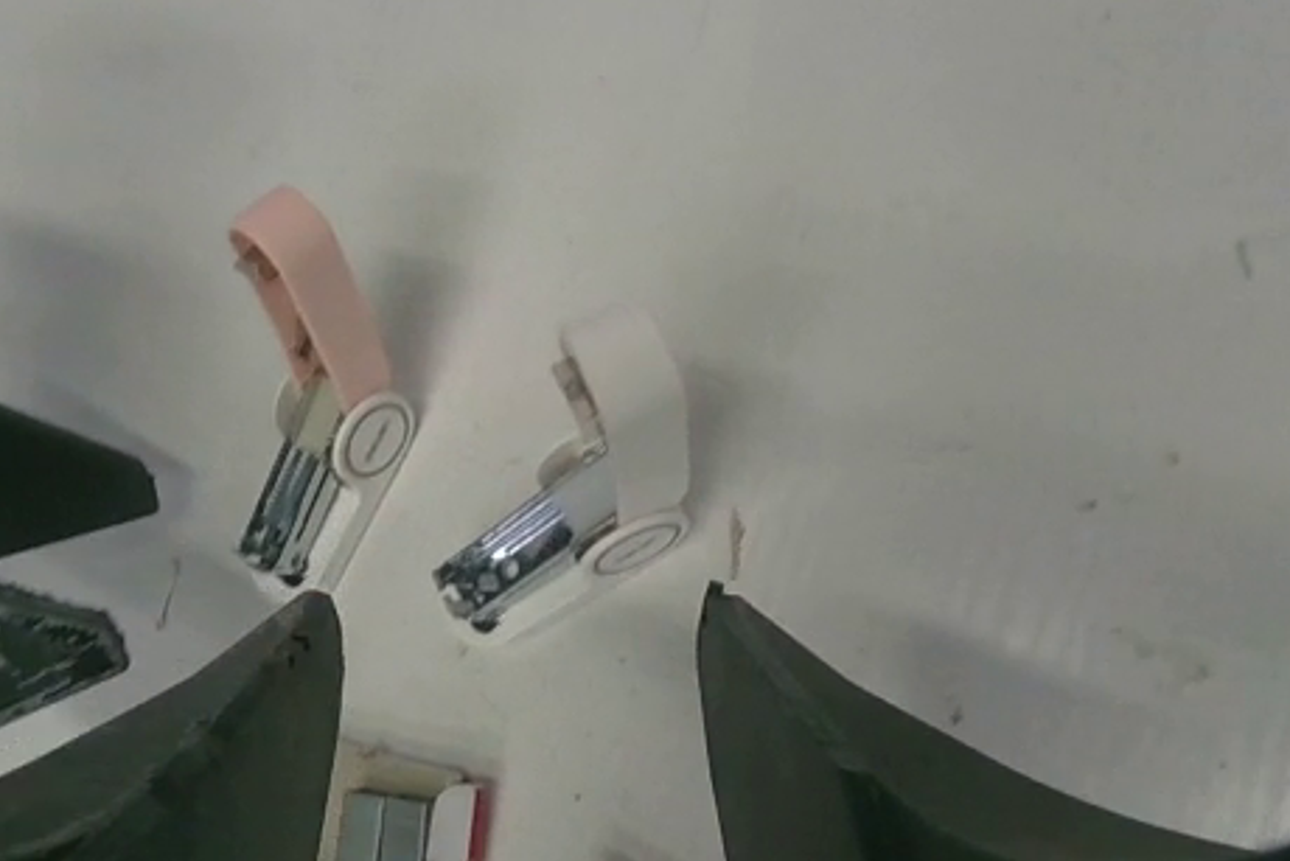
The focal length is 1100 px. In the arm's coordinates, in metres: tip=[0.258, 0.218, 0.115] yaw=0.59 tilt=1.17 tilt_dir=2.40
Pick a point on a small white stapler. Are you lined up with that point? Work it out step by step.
Small white stapler: pixel (604, 514)
Spot straight below the gripper: (753, 660)
Offset right in the image ≈ -0.024 m
Offset up in the image ≈ 0.031 m
Image right, in the arm's axes = (cos(yaw), sin(yaw)) = (cos(0.59), sin(0.59)) = (0.831, 0.556)
Image up, in the arm's axes = (-sin(yaw), cos(yaw)) = (-0.556, 0.831)
Move = offset right × image right + offset up × image up = -0.024 × (0.831, 0.556) + 0.031 × (-0.556, 0.831) = (-0.037, 0.012) m
New position = tip + move = (0.258, 0.218) + (-0.037, 0.012) = (0.221, 0.230) m
Length of the move = √((-0.037)² + 0.012²) = 0.039 m
Lined up (within 0.02 m)? 0.039 ≥ 0.02, so no
